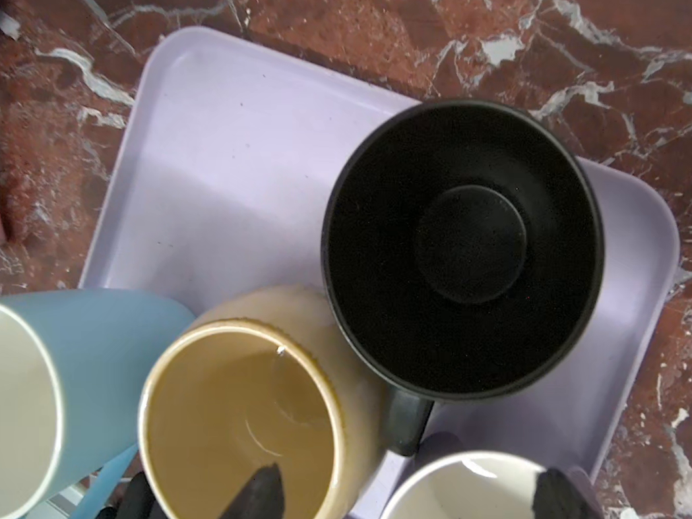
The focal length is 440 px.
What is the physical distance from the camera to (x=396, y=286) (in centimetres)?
20.0

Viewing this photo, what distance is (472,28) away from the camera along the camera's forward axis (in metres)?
0.230

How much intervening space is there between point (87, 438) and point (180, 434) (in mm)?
34

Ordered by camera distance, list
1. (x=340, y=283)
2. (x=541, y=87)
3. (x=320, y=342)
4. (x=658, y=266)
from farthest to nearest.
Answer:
(x=541, y=87) > (x=658, y=266) > (x=320, y=342) > (x=340, y=283)

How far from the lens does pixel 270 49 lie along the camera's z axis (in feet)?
0.826

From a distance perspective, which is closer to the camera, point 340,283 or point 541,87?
point 340,283

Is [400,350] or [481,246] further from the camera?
[481,246]

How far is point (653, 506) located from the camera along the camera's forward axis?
21.2 cm

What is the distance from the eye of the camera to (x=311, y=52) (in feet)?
0.855

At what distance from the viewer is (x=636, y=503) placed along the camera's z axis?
21.5 centimetres

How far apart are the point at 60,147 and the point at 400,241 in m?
0.246

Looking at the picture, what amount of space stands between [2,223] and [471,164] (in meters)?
0.322

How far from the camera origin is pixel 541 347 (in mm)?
141

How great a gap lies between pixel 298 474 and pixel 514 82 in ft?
0.688

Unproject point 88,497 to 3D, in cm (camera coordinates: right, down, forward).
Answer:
(-12.7, 11.2, 25.1)

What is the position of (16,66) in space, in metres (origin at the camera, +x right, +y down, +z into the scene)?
(-0.222, -0.125, 0.330)

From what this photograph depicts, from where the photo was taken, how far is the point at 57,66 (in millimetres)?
319

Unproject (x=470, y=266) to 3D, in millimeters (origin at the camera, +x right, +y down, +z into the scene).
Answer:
(66, 3, 229)

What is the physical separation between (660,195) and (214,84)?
25.6cm

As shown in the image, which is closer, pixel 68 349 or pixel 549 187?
pixel 549 187

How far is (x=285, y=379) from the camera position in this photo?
250 millimetres

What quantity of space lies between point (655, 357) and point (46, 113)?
0.396 metres

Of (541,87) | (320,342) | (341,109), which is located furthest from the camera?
(341,109)
